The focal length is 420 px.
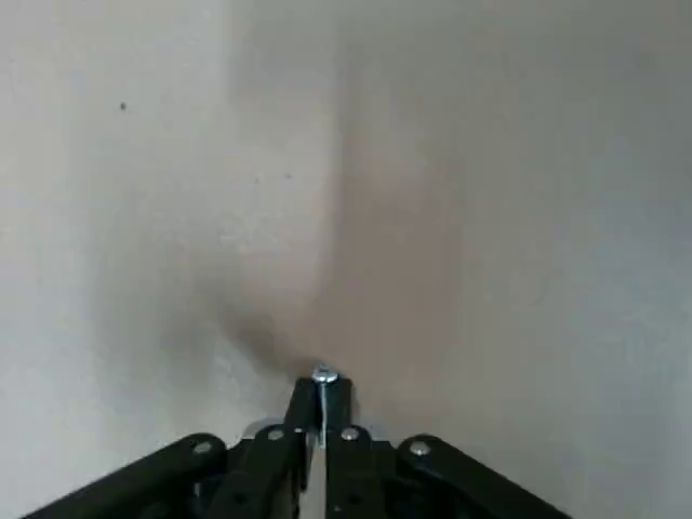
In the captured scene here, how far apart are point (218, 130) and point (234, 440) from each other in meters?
0.115

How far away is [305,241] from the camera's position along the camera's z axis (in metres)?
0.144

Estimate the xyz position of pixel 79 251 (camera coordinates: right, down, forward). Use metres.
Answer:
(-0.093, -0.005, 0.144)

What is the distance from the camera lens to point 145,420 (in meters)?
0.159

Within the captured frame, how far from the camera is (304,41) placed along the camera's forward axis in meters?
0.130

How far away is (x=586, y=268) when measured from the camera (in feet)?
0.485

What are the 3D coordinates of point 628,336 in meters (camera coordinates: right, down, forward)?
(0.104, 0.026, 0.154)

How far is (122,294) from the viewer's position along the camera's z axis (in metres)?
0.148

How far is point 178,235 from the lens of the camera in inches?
5.64

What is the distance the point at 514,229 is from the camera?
0.144 meters

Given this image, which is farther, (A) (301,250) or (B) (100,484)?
(A) (301,250)

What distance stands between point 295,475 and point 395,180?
0.309ft

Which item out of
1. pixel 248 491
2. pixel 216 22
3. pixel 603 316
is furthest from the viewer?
pixel 603 316

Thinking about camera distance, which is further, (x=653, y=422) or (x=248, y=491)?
(x=653, y=422)

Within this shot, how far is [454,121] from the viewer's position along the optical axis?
5.35 inches

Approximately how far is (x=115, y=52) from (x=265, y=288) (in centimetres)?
8.8

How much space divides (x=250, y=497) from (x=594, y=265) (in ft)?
0.438

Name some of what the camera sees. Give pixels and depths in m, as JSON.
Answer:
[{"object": "long silver screw", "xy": [324, 375], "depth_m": 0.150}]
